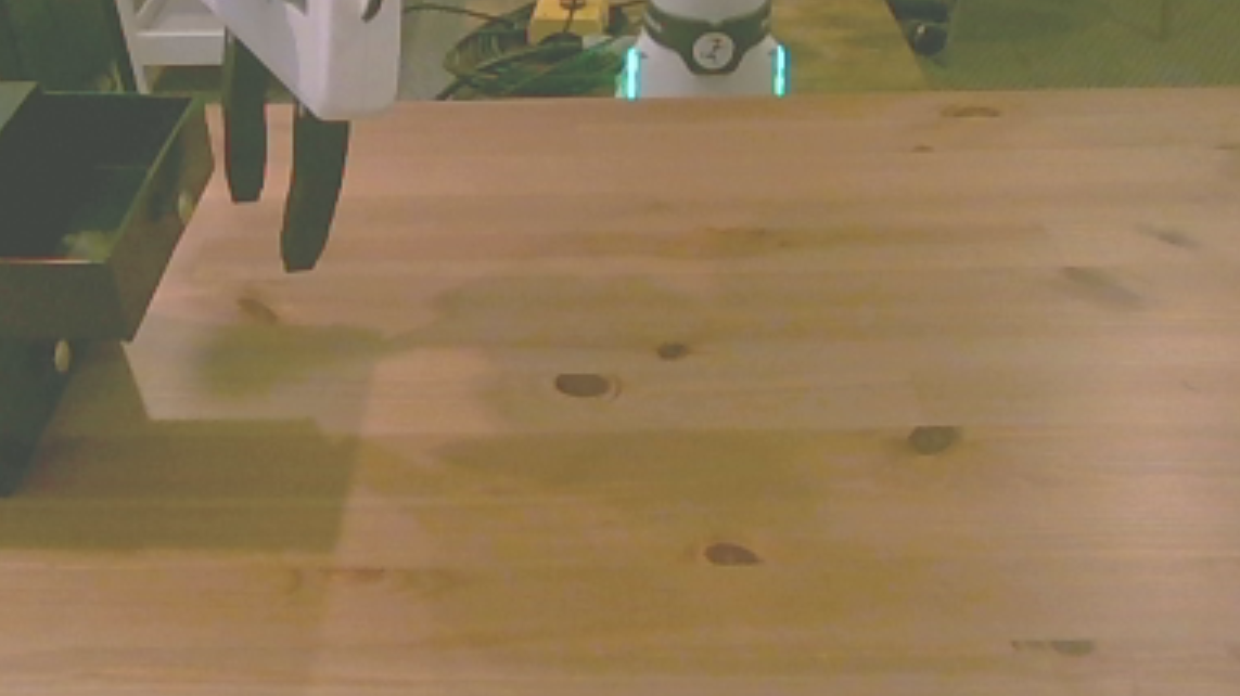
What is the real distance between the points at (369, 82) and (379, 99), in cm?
0.9
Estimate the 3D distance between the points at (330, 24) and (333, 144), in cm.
8.1
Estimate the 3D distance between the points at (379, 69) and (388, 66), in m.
0.005
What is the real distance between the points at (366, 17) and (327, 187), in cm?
10.5
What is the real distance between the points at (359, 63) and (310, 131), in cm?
6.0
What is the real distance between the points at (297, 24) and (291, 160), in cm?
7.3
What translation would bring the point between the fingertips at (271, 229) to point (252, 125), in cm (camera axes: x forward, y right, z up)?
1.4, -1.3, 5.5
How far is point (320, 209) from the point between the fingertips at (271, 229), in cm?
6.4
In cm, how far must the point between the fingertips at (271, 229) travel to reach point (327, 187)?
7.4
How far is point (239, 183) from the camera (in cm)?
69.0
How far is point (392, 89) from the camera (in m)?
0.550
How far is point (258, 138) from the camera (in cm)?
68.5
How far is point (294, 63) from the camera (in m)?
0.567
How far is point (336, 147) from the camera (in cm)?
59.6
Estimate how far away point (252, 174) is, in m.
0.691
